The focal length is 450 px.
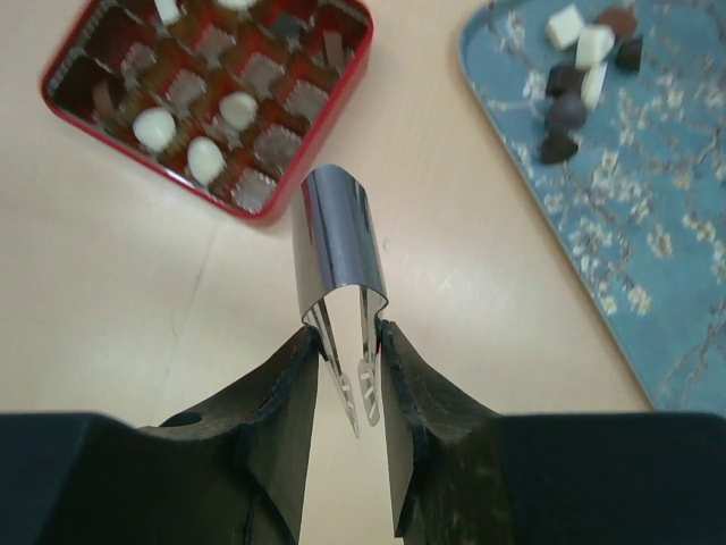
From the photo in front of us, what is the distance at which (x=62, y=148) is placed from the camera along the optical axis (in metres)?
0.358

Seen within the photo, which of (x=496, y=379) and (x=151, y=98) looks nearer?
(x=151, y=98)

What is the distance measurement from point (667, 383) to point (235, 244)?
39.6cm

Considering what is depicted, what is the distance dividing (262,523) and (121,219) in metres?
0.352

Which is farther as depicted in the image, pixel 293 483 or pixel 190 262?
pixel 190 262

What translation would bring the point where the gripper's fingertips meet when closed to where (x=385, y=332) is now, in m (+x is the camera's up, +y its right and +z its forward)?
(0.002, 0.011, -0.016)

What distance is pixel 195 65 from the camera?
347 millimetres

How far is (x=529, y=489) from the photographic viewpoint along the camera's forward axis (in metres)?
0.030

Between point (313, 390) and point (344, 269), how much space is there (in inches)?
1.41

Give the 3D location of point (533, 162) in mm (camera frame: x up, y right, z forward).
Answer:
(97, 146, 387)

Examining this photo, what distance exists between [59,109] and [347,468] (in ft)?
1.136

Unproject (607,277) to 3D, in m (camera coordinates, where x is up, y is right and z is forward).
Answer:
(-0.002, 0.213, 0.391)

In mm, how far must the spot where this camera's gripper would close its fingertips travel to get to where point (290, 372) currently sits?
51

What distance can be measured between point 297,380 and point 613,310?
373mm

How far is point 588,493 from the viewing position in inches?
1.19

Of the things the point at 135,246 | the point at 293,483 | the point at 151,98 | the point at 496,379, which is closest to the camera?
the point at 293,483

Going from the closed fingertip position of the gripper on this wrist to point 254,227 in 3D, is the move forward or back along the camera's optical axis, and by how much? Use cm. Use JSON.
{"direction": "forward", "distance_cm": 22.1}

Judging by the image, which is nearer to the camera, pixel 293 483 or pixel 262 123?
pixel 293 483

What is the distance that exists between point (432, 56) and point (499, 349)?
26.0cm

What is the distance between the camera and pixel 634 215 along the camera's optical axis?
393 mm

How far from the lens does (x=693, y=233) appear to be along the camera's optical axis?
39.7cm

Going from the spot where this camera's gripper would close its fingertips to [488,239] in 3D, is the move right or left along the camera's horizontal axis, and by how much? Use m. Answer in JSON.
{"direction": "right", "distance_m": 0.112}

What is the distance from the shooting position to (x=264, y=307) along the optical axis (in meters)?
0.371

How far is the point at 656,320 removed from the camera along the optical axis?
1.294 feet

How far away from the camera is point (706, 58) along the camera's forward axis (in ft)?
1.310

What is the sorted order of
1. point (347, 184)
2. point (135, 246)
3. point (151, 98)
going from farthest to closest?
point (135, 246) → point (151, 98) → point (347, 184)

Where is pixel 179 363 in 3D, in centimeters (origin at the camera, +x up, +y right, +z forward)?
(-7.2, -15.1, 36.4)
